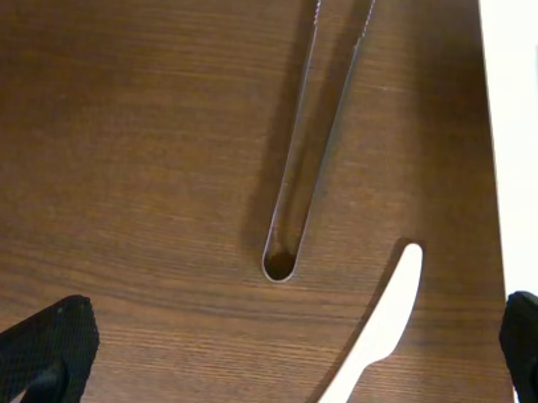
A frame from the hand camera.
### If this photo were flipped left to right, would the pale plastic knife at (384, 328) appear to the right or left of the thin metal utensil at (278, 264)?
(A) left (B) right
A

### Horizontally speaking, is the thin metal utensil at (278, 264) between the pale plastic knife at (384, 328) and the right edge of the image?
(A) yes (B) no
B

